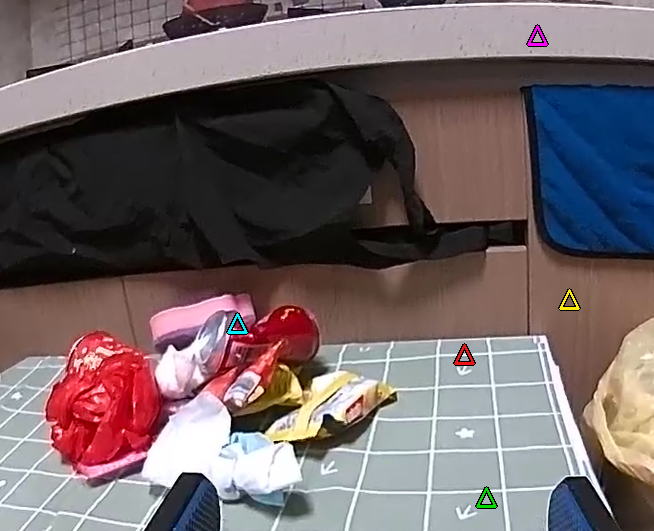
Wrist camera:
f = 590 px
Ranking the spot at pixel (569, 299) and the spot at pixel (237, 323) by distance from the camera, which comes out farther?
The spot at pixel (569, 299)

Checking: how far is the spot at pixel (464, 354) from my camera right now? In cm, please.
54.4 centimetres

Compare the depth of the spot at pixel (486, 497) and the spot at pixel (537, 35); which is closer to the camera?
The spot at pixel (486, 497)

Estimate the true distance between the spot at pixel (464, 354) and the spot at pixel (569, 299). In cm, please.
13.2 centimetres

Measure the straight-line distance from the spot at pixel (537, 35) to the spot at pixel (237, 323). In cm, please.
37.2 centimetres

